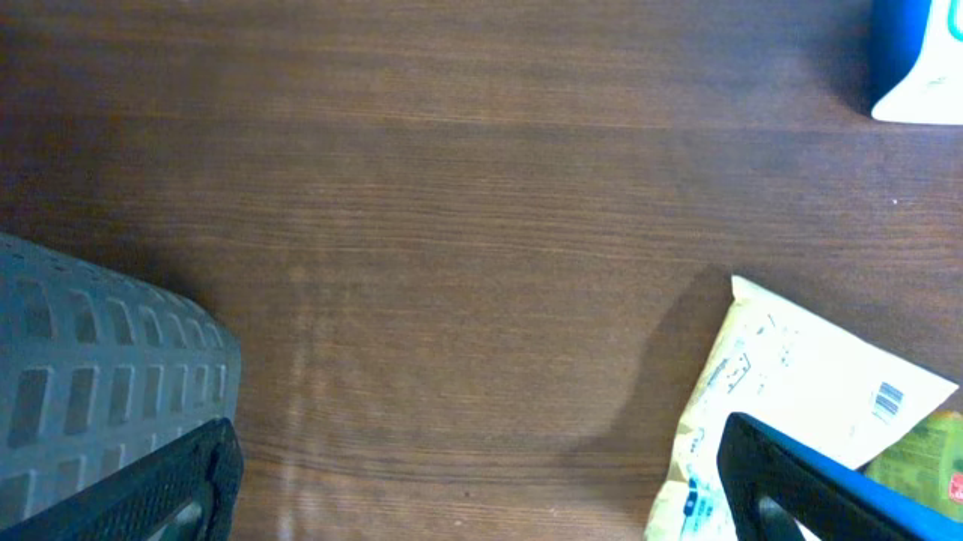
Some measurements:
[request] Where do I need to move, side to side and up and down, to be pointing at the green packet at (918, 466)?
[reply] Move 25.9 cm to the right and 15.8 cm down to align with the green packet at (918, 466).
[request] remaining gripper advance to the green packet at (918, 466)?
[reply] It's 13.7 cm.
